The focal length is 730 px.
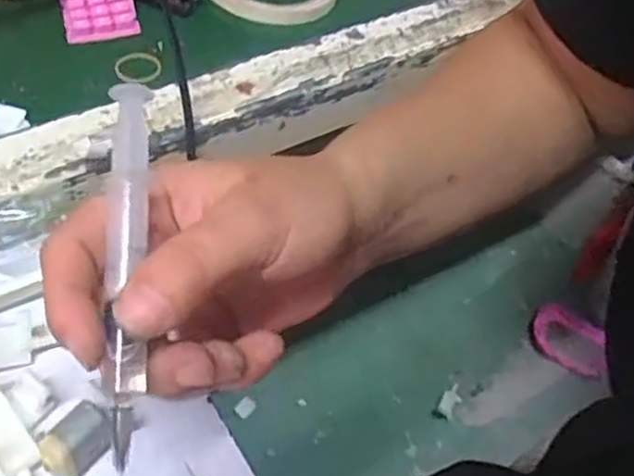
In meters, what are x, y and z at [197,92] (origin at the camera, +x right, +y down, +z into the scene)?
(-0.073, -0.089, 0.432)

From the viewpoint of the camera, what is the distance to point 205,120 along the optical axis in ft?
1.362

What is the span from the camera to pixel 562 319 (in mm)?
1241

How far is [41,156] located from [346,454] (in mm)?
787

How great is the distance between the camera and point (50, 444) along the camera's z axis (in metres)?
0.282

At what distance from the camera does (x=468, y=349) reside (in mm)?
1188

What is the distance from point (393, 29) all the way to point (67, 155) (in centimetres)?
24.5

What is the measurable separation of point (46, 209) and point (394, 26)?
273 mm

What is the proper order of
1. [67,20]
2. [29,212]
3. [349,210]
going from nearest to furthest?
1. [349,210]
2. [29,212]
3. [67,20]

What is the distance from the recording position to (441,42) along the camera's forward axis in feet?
1.647

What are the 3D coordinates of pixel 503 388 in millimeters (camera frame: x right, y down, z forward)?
(267, 214, 1176)

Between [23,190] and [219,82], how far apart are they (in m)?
0.139

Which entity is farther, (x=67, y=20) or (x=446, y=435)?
(x=446, y=435)

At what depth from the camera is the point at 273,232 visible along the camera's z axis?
0.780 feet

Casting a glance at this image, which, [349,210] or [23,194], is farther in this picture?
[23,194]

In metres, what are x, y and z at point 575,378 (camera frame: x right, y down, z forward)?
(0.378, 0.202, 1.211)

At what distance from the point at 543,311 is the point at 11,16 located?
3.245 ft

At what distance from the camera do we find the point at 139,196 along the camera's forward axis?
23.2 centimetres

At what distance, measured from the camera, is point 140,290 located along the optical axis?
0.712 feet

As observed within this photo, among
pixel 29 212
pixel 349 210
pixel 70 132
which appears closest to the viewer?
pixel 349 210

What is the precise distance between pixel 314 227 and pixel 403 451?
889 mm

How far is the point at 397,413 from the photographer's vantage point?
1.110m
